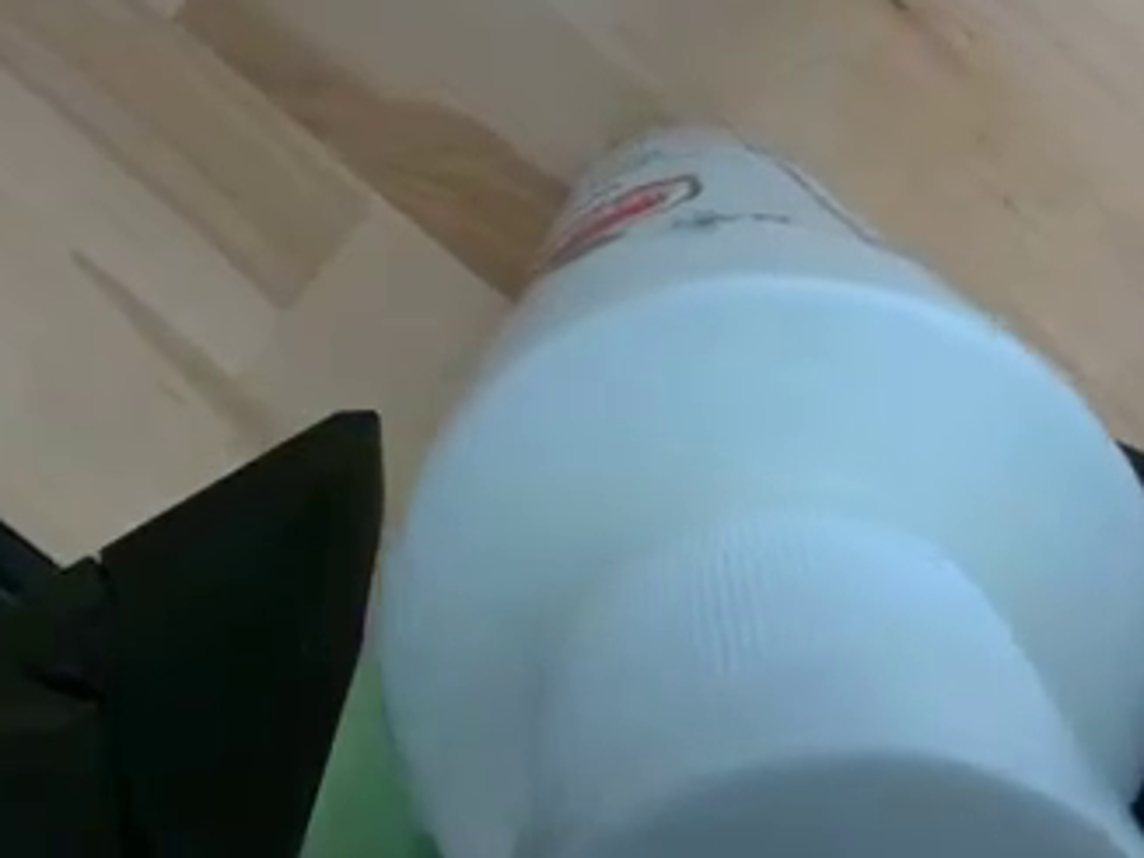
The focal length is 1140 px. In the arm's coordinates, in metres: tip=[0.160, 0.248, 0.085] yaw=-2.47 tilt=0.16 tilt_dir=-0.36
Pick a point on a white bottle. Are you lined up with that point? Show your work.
White bottle: at (781, 583)
Where the gripper would land: (709, 272)
Gap right in the picture ≈ 0.002 m
Gap up in the picture ≈ 0.016 m (as if seen from straight overhead; perspective puts the point's pixel below the landing spot)
Picture right, in the arm's axes = (cos(yaw), sin(yaw)) = (cos(-2.47), sin(-2.47)) = (-0.783, -0.622)
Picture up, in the arm's axes = (-sin(yaw), cos(yaw)) = (0.622, -0.783)
Move = gap right * picture right + gap up * picture up = 0.002 * (-0.783, -0.622) + 0.016 * (0.622, -0.783) = (0.008, -0.014) m
New position = tip + move = (0.160, 0.248) + (0.008, -0.014) = (0.168, 0.234) m
Length of the move = sqrt(0.008^2 + (-0.014)^2) = 0.016 m
Lined up (within 0.02 m)? 0.016 < 0.02, so yes
